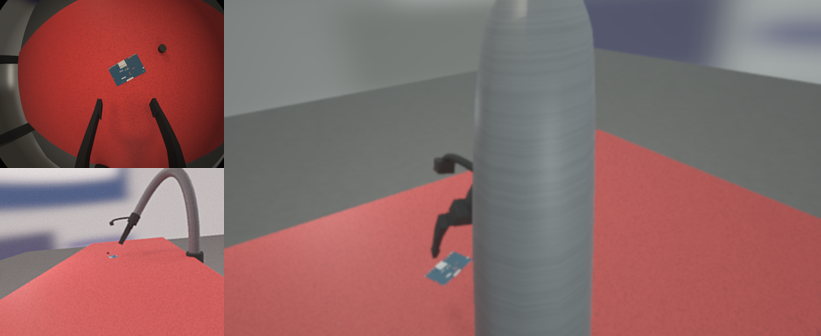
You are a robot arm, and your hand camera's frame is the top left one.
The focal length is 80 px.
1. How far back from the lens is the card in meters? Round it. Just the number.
0.21
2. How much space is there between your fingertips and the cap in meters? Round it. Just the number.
0.16
